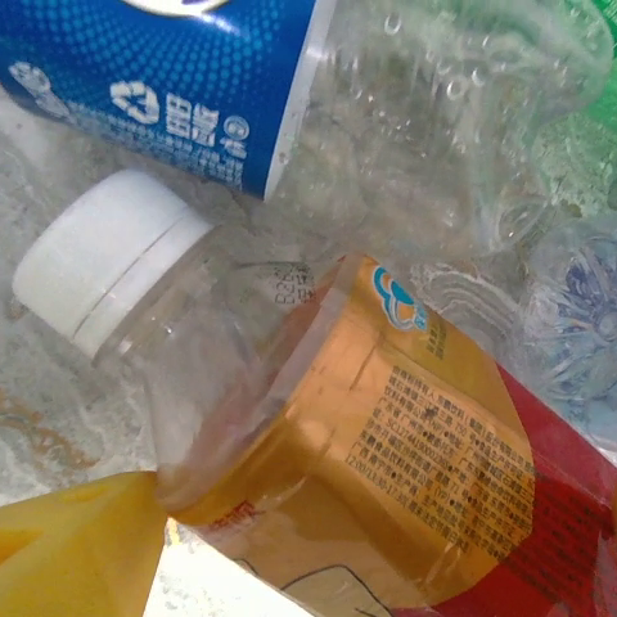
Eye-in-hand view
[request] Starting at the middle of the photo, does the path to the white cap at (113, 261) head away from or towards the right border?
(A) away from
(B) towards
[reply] A
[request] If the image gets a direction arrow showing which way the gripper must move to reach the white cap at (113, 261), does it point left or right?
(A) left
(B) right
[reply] A
